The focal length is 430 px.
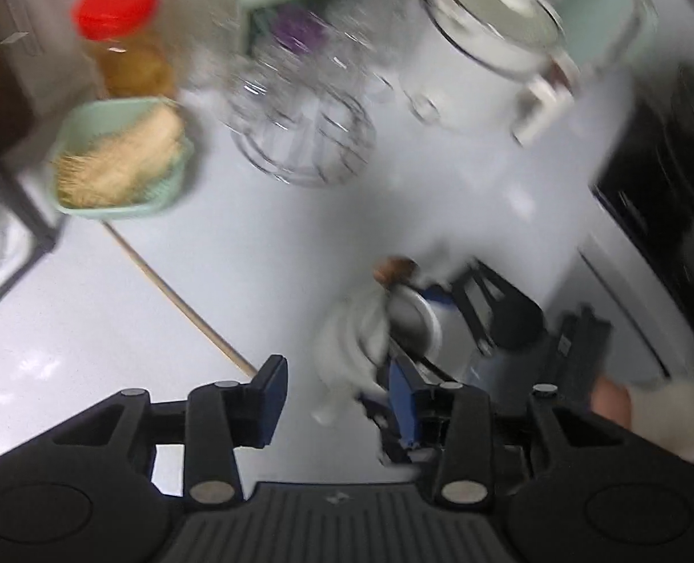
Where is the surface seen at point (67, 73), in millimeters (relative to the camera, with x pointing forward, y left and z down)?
(391, 337, -249)

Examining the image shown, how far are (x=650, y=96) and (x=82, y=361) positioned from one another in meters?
1.214

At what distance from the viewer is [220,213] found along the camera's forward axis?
1.450ft

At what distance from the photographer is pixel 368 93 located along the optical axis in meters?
0.545

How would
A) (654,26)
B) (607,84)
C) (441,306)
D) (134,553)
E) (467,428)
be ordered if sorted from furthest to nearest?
(607,84), (654,26), (441,306), (467,428), (134,553)

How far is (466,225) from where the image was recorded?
51.3 cm

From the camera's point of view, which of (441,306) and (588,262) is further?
(588,262)

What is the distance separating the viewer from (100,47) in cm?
32.5

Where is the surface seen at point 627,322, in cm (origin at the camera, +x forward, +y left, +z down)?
(61.4, -47.4, 7.3)

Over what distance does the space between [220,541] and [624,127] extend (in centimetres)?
94.1

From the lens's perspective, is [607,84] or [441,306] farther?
[607,84]

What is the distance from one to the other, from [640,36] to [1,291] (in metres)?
0.992

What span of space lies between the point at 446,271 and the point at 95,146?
0.421 meters

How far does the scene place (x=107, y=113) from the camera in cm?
38.7

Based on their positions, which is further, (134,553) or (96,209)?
(96,209)

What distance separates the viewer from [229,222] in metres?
0.441

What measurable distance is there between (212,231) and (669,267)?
0.718 m

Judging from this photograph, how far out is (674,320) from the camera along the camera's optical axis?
572mm

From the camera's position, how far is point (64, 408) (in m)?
0.340

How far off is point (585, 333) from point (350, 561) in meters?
0.218

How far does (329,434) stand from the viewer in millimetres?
397

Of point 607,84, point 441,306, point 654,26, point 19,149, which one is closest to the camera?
point 441,306

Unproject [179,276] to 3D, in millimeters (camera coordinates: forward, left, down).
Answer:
(410, 169, -5)
